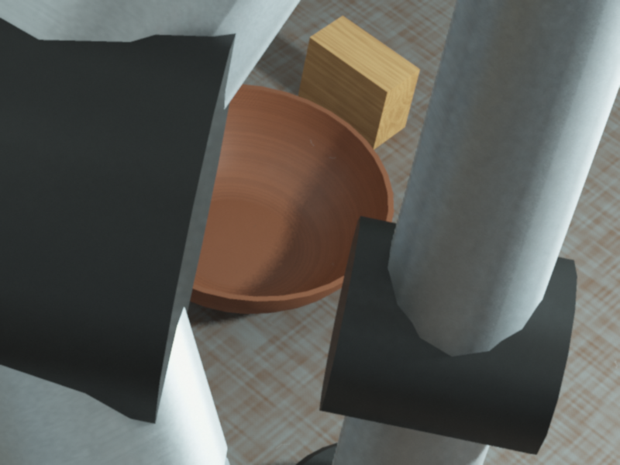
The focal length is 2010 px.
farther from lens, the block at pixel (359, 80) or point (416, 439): the block at pixel (359, 80)
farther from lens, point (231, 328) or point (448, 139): point (231, 328)
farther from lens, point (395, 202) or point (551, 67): point (395, 202)
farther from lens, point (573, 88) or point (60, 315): point (573, 88)
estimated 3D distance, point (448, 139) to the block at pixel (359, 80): 0.407 m
